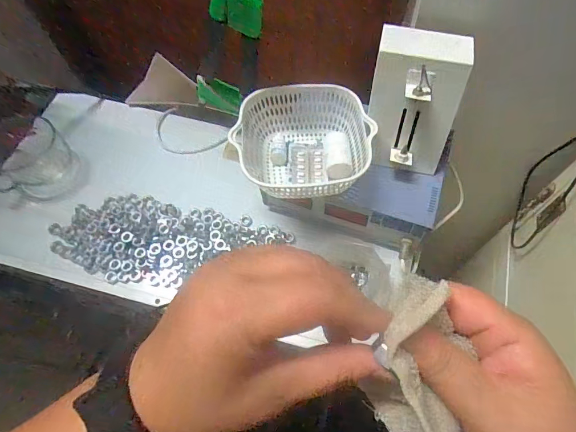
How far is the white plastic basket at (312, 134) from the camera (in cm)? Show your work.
Edges: (227, 136), (375, 135)
Physical size ≈ 20.7 cm
Apparent size = √((375 − 227)² + (136 − 135)²) = 148 px
Focal length ≈ 380 px
Distance = focal length × physical size ÷ apparent size = 380 × 20.7 ÷ 148 = 53.1 cm
